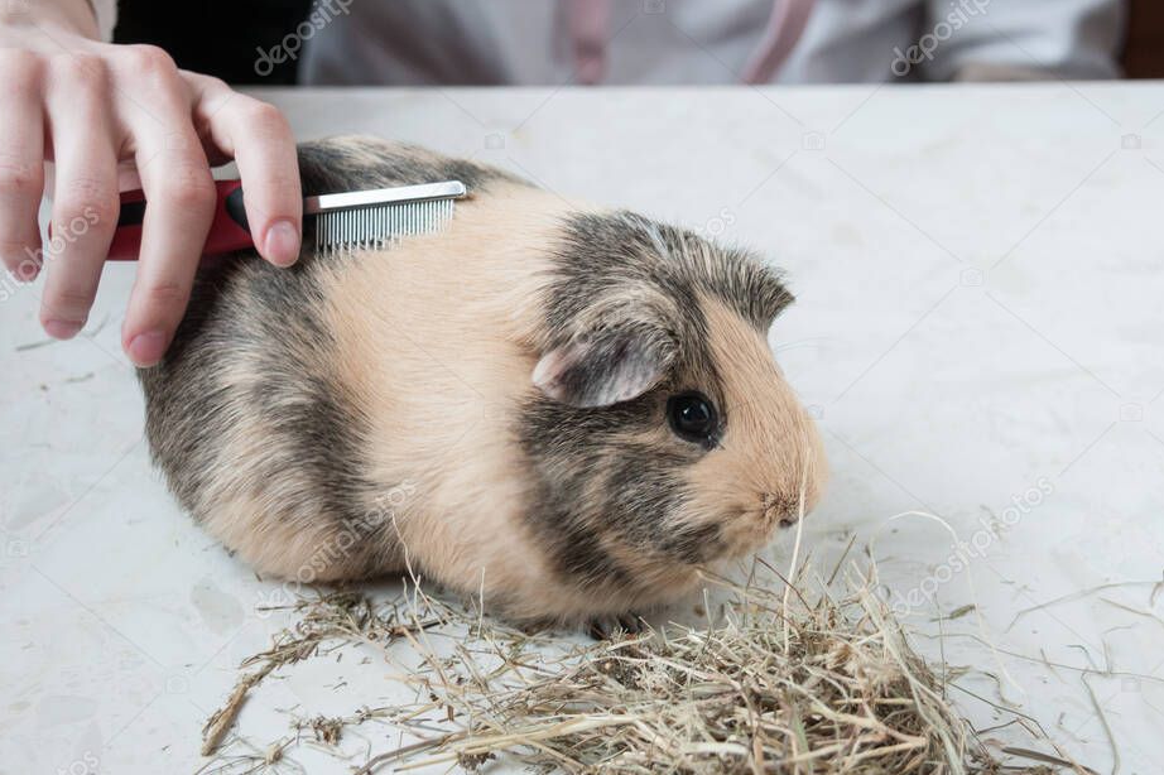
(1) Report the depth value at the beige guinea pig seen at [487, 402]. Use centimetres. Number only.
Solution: 46.1
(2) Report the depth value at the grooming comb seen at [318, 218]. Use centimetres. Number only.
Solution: 49.0
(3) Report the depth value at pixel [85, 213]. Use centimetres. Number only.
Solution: 47.6
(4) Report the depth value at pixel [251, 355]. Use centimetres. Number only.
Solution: 48.2
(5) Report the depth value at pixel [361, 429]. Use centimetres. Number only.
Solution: 47.8
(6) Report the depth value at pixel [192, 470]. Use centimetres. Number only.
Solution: 49.6
